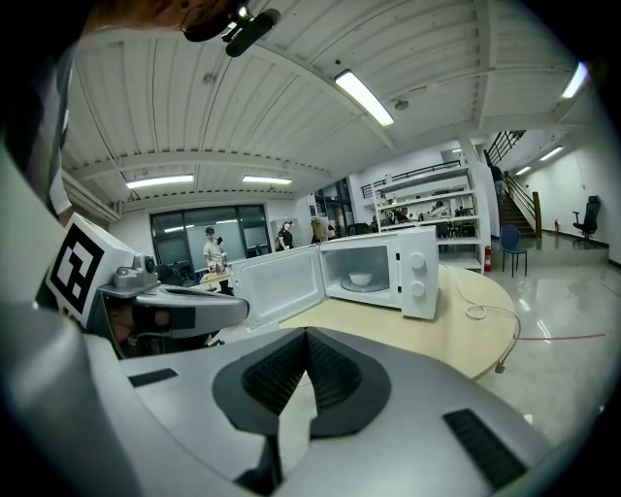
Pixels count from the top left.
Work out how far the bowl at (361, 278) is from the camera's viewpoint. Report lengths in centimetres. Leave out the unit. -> 58.2
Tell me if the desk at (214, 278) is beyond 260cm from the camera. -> No
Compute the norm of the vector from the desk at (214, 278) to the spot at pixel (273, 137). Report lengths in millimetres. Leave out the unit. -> 2459
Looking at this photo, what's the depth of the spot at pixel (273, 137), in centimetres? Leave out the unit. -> 208.1
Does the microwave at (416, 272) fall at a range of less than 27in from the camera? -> Yes
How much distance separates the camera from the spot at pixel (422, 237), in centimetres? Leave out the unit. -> 31.1
